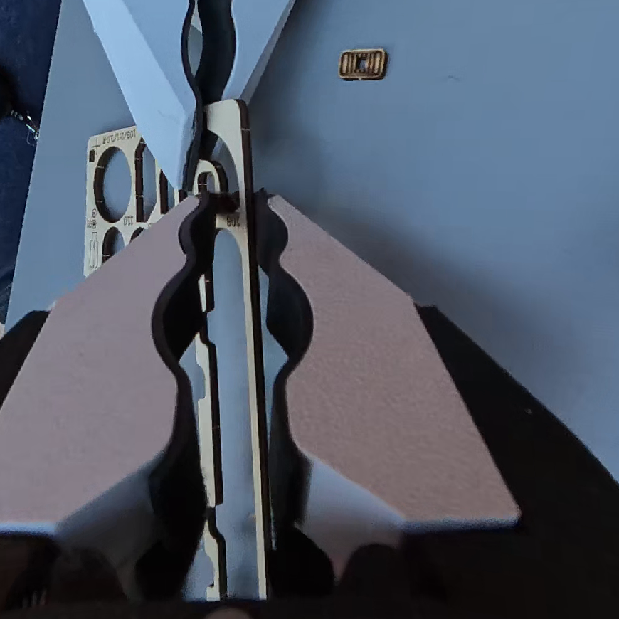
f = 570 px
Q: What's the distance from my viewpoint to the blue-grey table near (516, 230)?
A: around 14.4 cm
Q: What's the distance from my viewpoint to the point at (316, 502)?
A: around 7.3 cm
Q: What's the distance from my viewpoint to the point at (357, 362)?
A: around 8.8 cm
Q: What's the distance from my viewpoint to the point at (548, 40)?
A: around 13.7 cm
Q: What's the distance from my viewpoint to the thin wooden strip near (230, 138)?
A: around 14.0 cm
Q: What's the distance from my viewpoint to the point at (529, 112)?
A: around 14.0 cm
